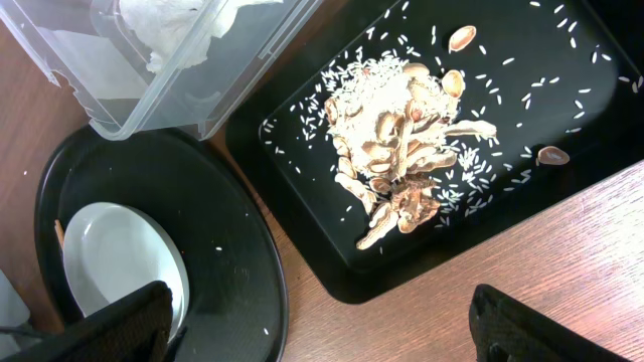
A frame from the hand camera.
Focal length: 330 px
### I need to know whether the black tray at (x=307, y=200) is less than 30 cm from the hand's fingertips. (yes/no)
Yes.

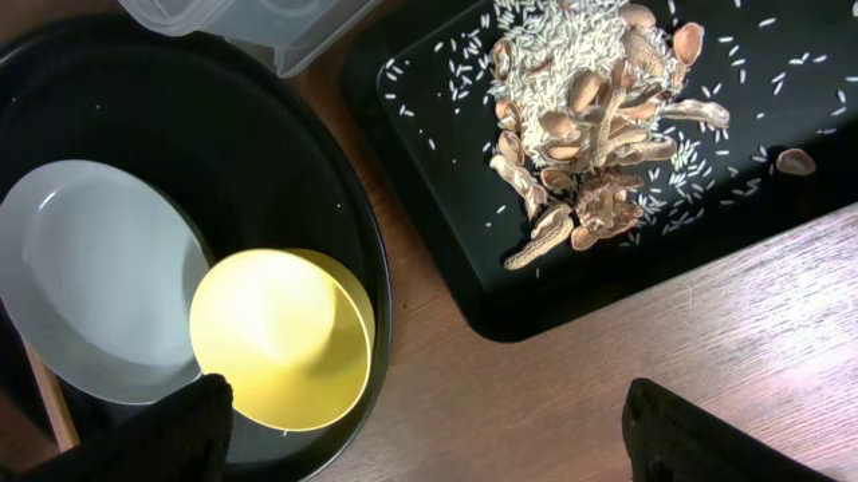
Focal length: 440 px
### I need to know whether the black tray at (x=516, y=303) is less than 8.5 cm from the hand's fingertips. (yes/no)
No.

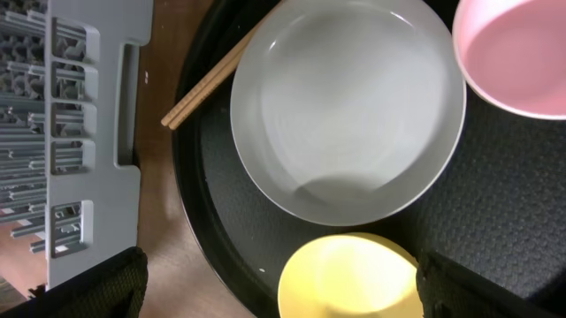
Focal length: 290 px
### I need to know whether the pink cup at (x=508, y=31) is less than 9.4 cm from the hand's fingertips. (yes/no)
No.

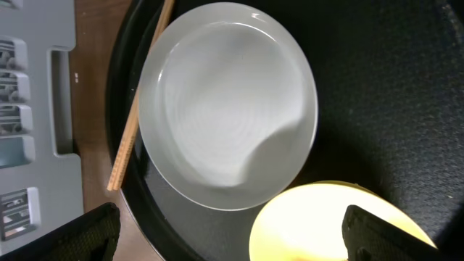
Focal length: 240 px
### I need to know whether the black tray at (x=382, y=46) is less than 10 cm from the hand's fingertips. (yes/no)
No.

